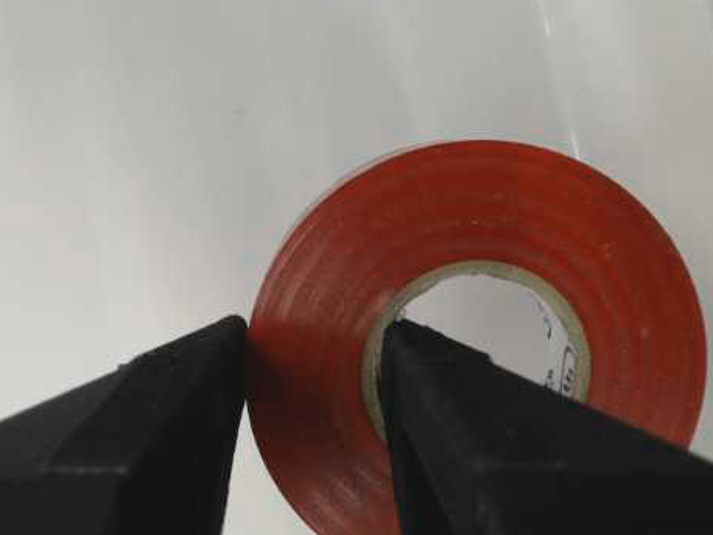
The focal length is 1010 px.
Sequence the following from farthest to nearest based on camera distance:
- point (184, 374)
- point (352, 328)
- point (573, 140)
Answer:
point (573, 140), point (352, 328), point (184, 374)

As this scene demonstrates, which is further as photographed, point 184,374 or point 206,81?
point 206,81

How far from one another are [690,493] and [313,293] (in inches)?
3.05

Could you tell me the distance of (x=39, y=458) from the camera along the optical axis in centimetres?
9.1

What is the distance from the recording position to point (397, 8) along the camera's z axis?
0.247 meters

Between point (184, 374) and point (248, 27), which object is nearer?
point (184, 374)

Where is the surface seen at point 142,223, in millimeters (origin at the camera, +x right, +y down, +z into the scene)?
(-47, -10, 224)

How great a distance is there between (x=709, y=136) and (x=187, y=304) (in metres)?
0.131

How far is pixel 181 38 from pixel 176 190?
0.119 ft

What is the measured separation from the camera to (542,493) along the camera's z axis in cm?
8.4

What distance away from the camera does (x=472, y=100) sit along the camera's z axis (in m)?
0.246

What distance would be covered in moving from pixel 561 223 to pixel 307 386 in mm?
45

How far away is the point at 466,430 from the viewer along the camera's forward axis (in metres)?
0.100

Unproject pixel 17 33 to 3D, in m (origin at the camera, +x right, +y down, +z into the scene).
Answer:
(-0.076, -0.052, 0.226)

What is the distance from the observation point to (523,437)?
0.097 meters

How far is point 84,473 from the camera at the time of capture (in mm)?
88

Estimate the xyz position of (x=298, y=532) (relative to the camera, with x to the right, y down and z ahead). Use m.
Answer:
(-0.013, 0.058, 0.218)

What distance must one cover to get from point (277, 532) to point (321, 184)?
0.260ft

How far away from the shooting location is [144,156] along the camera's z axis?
227mm

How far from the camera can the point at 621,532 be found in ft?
0.260

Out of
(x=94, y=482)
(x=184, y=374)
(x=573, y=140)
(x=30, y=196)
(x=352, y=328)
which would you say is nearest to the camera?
(x=94, y=482)

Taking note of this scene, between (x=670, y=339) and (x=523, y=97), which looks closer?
(x=670, y=339)
